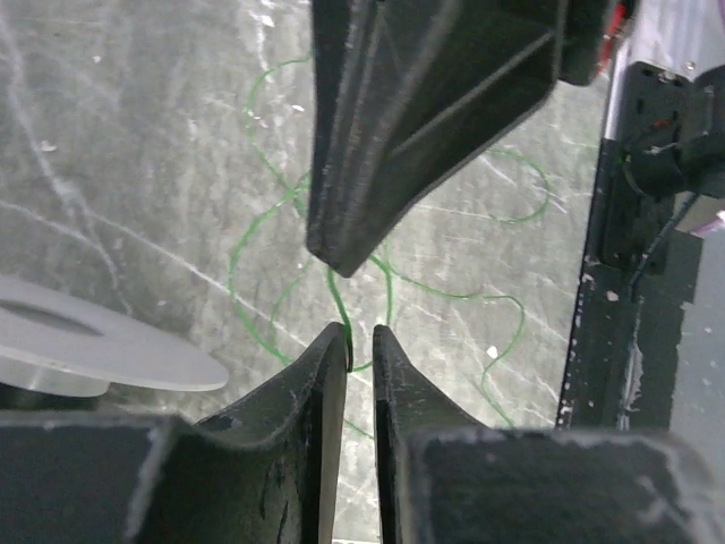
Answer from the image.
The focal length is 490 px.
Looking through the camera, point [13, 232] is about 36 cm away.
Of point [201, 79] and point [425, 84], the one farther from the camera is point [201, 79].
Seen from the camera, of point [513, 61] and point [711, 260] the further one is point [711, 260].
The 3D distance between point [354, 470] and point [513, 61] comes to 36 cm.
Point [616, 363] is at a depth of 44 cm.
